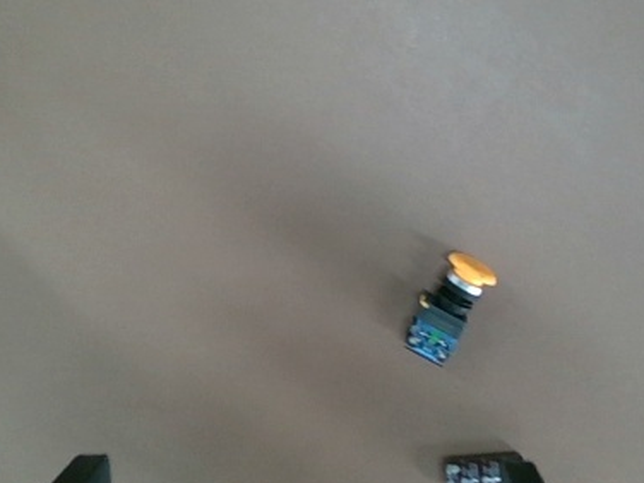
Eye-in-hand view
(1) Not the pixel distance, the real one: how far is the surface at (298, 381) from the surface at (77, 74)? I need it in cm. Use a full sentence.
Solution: The distance of the surface at (298, 381) from the surface at (77, 74) is about 30.0 centimetres.
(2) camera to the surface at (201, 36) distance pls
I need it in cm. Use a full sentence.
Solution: The surface at (201, 36) lies at roughly 50.7 centimetres from the camera.
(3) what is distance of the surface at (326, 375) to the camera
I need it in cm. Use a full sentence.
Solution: The estimated depth of the surface at (326, 375) from the camera is 54.0 centimetres.
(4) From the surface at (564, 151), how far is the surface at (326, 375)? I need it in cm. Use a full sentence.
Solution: The surface at (564, 151) and the surface at (326, 375) are 25.5 centimetres apart.
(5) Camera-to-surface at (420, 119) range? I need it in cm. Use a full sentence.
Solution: From the viewpoint of this photo, the surface at (420, 119) is 49.4 centimetres away.
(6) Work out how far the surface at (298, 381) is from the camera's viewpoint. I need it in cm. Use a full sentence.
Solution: Seen from the camera, the surface at (298, 381) lies at a depth of 54.4 centimetres.
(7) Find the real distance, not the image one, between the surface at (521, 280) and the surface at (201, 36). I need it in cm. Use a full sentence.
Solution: distance from the surface at (521, 280) to the surface at (201, 36) is roughly 30.7 centimetres
